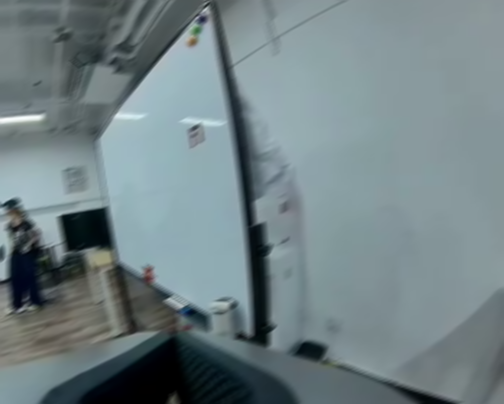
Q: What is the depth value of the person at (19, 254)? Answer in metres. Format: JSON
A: {"value_m": 1.73}
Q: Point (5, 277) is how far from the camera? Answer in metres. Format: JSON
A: {"value_m": 2.21}
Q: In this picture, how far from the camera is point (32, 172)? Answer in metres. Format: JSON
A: {"value_m": 3.04}
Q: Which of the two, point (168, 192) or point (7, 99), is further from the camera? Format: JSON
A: {"value": "point (7, 99)"}
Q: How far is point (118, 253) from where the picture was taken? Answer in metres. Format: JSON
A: {"value_m": 1.23}
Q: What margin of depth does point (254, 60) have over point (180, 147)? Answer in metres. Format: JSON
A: {"value_m": 0.84}
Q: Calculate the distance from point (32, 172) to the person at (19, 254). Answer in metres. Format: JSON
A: {"value_m": 2.44}
